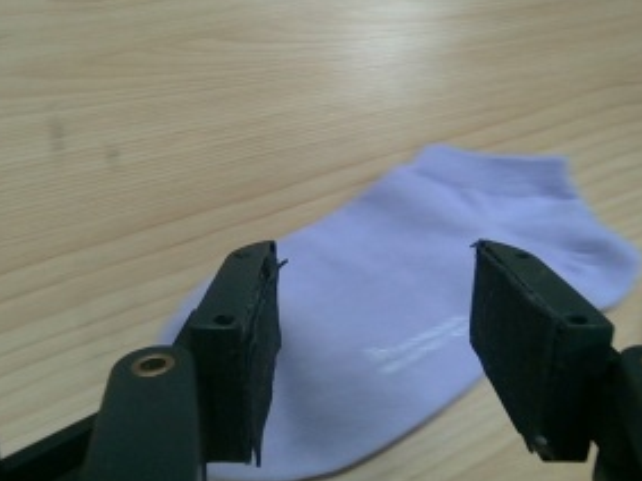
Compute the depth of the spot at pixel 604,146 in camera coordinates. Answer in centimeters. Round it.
around 23 cm

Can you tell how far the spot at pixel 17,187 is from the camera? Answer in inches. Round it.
around 8 in

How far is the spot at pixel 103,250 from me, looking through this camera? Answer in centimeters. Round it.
around 18 cm

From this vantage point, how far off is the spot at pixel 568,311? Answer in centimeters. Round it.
around 7 cm

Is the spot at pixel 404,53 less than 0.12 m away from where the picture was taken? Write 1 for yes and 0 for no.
0

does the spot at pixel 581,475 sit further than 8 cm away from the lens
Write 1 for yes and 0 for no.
1

